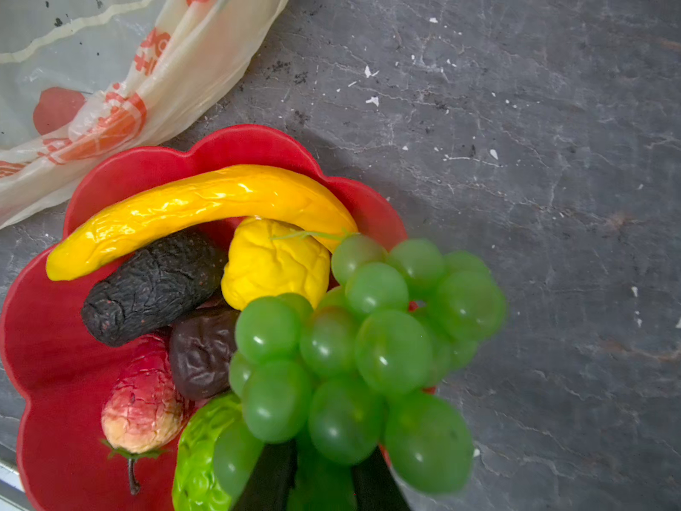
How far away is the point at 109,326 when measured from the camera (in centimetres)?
15.7

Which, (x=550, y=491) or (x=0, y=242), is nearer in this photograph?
(x=0, y=242)

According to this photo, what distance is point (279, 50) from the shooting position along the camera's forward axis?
0.788 feet

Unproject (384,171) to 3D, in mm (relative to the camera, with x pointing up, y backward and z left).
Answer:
(65, -242, -36)

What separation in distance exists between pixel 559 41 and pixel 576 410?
300mm

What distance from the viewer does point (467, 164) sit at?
0.252 meters

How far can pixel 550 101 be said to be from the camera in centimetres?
26.6

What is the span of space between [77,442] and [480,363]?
11.14 inches

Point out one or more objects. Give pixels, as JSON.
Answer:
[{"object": "grapes", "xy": [361, 353]}]

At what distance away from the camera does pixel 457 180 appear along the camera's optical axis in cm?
24.9

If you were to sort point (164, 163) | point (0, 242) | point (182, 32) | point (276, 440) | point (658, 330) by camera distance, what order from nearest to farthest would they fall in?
1. point (276, 440)
2. point (182, 32)
3. point (164, 163)
4. point (0, 242)
5. point (658, 330)

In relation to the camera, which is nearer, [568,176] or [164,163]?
[164,163]

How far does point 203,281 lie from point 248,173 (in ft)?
0.229

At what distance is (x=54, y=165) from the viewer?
150 mm

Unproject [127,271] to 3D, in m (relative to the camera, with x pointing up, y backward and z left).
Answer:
(-0.009, -0.162, 0.126)

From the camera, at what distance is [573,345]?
0.816 ft

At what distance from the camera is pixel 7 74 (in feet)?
0.691

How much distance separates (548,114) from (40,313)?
41.1 cm
